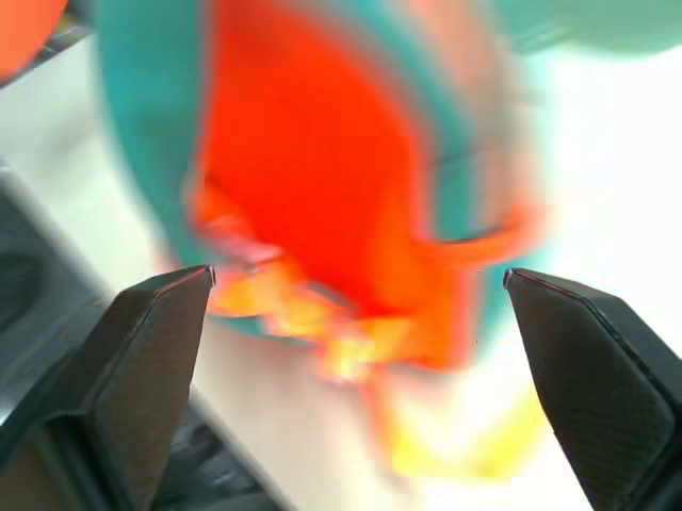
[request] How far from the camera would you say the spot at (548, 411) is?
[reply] 85 millimeters
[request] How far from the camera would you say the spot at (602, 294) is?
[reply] 76 millimeters
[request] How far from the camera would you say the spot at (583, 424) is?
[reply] 72 millimeters
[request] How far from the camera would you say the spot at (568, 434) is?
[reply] 77 millimeters
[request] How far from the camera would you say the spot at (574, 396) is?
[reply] 74 millimeters
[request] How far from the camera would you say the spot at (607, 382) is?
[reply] 66 millimeters
